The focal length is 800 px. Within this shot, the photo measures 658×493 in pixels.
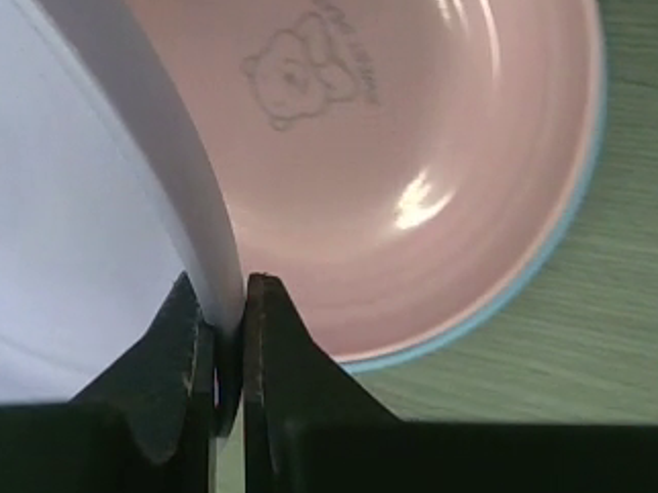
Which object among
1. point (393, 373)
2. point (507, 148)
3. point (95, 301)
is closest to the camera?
point (95, 301)

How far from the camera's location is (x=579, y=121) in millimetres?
241

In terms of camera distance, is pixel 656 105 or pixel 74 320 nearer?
pixel 74 320

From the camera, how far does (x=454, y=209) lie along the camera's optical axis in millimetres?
275

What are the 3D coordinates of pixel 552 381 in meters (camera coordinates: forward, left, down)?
(0.289, -0.077, 0.046)

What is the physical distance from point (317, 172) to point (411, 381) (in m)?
0.085

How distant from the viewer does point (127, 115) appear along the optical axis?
0.098 m

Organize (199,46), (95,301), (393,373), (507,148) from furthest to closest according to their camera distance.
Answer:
(393,373)
(199,46)
(507,148)
(95,301)

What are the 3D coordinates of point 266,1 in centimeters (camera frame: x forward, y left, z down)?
(27.5, 2.2, -8.6)

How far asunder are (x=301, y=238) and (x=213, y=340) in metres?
0.178

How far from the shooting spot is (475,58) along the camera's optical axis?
26.3 cm

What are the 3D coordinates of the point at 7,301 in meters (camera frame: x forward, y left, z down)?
(0.197, 0.082, 0.014)

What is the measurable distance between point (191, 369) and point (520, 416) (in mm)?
217

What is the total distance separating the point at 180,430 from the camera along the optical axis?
8.0 cm

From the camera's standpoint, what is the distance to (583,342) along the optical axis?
0.930ft

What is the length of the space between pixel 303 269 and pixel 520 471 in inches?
10.26

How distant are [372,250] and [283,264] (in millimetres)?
34

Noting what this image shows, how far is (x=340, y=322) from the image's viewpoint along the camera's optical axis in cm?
28.7

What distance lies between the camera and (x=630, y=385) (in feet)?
0.922

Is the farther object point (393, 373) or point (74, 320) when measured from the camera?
point (393, 373)

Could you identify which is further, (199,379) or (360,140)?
(360,140)

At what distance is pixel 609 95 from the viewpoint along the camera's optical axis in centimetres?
26.8
